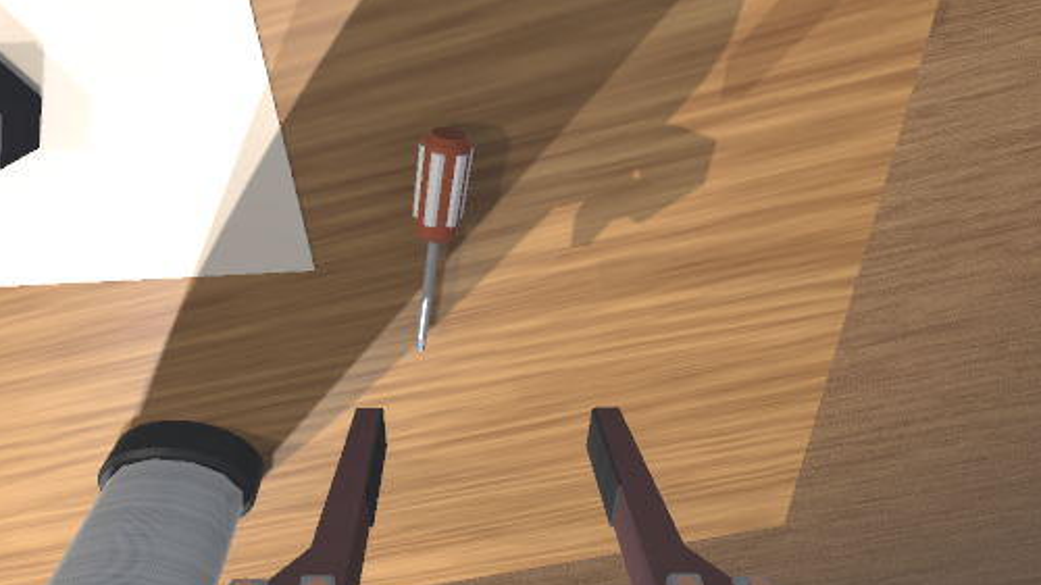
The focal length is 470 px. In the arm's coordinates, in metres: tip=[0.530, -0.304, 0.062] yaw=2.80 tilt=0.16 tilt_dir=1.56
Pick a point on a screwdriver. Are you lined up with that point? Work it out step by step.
Screwdriver: at (438, 202)
Going straight down, the gripper lands at: (467, 257)
Error right in the image: about -0.013 m
Error up in the image: about 0.041 m
Image right, in the arm's axes = (cos(yaw), sin(yaw)) = (cos(2.80), sin(2.80)) = (-0.942, 0.335)
Image up, in the arm's axes = (-sin(yaw), cos(yaw)) = (-0.335, -0.942)
Move = error right * image right + error up * image up = -0.013 * (-0.942, 0.335) + 0.041 * (-0.335, -0.942) = (-0.001, -0.043) m
New position = tip + move = (0.530, -0.304) + (-0.001, -0.043) = (0.529, -0.347) m
Distance to move = sqrt((-0.001)^2 + (-0.043)^2) = 0.043 m
Lined up (within 0.02 m)? 0.043 >= 0.02, so no
